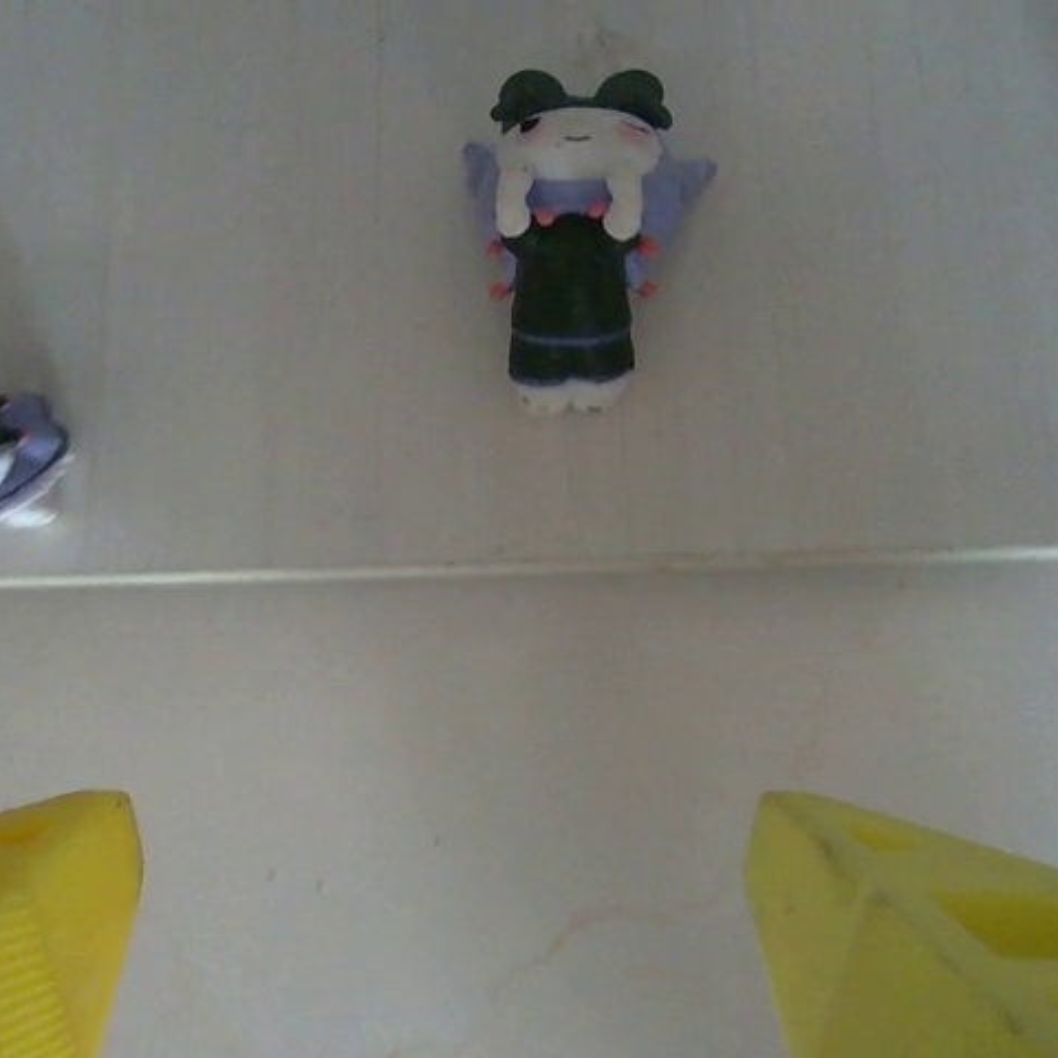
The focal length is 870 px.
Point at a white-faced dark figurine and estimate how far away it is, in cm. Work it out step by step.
Position in the image: (580, 188)
Endpoints: (573, 96), (634, 367)
Size in pixels = √((634 − 573)² + (367 − 96)²) = 278 px
Actual size ≈ 4.9 cm
Distance from the camera = focal length × actual size ÷ size in pixels = 870 × 4.9 ÷ 278 = 15.3 cm
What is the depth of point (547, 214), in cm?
14.5
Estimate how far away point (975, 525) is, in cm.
15.6
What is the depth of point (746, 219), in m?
0.172
